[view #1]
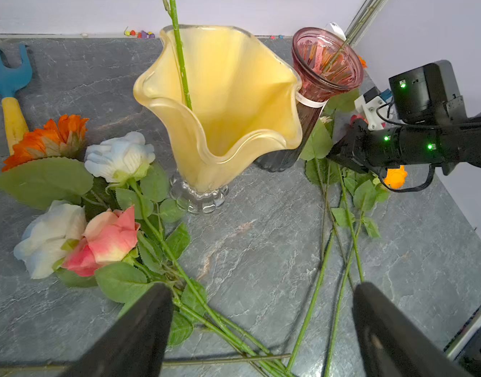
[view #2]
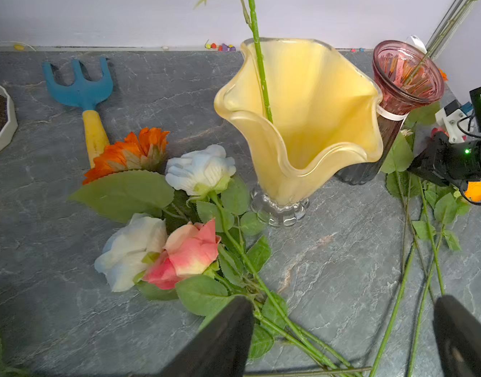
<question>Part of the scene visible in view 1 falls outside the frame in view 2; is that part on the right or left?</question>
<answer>right</answer>
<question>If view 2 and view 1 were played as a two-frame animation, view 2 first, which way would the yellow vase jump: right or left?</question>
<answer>left</answer>
